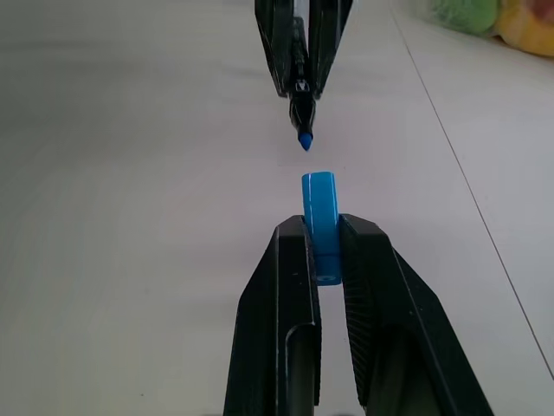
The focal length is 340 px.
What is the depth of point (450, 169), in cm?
31.8
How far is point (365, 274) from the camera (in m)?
0.068
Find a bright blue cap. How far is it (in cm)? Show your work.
Location: (319, 204)
Edge pixels: (317, 173), (329, 285)
Span in the image = √((329 − 317)² + (285 − 173)²) = 113 px
Physical span ≈ 3.2 cm
Depth = focal length × physical span / span in the image = 340 × 3.2 / 113 = 9.6 cm
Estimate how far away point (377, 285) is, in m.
0.066
